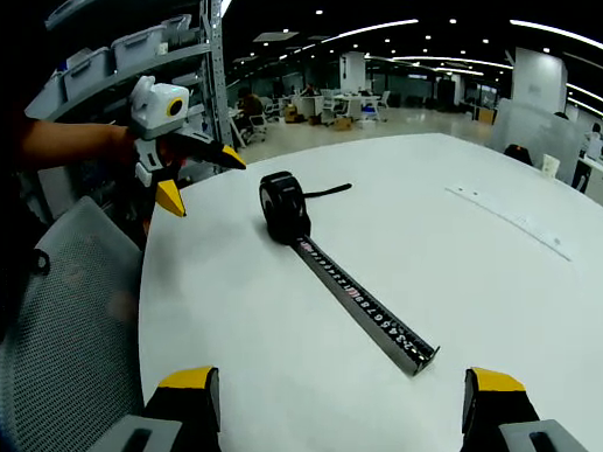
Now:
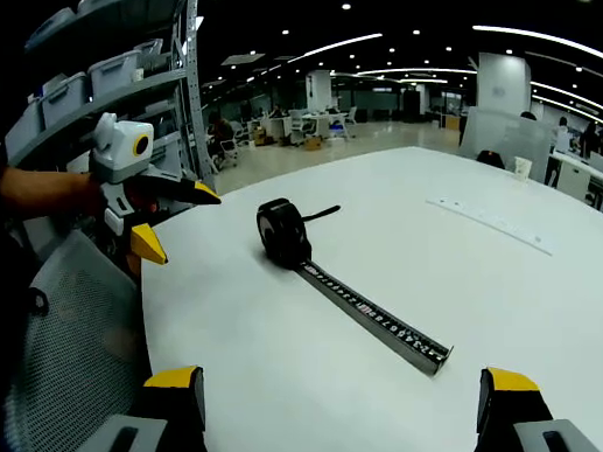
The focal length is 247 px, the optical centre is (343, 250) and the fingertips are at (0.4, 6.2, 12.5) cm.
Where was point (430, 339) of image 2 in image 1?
[416, 335]
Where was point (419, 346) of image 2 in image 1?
[402, 341]
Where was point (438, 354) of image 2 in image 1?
[421, 353]
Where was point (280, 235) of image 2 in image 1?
[278, 208]
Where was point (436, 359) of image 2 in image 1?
[419, 358]
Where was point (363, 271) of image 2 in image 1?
[363, 252]
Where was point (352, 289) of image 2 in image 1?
[344, 269]
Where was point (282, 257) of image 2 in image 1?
[279, 231]
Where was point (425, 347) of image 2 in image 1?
[408, 343]
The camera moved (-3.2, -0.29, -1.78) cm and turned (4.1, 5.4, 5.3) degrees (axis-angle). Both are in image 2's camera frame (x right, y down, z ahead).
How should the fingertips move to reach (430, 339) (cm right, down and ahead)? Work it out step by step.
Same point in image 1: (416, 335)
Lens distortion: too large to triangulate
Estimated depth ~ 21.8 cm
Right of the camera ~ 8.5 cm
Down from the camera ~ 8.6 cm
From the fingertips = (right, down, depth) - fingertips = (8.5, 8.6, 21.8) - (0.4, 6.2, 12.5) = (8.1, 2.4, 9.3) cm
If I closed now, would that point be between the fingertips? no
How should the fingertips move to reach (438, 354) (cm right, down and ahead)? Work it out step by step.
Same point in image 1: (421, 353)
Lens distortion: too large to triangulate
Estimated depth ~ 20.1 cm
Right of the camera ~ 8.7 cm
Down from the camera ~ 9.5 cm
From the fingertips = (right, down, depth) - fingertips = (8.7, 9.5, 20.1) - (0.4, 6.2, 12.5) = (8.3, 3.3, 7.6) cm
If I closed now, would that point be between the fingertips? no
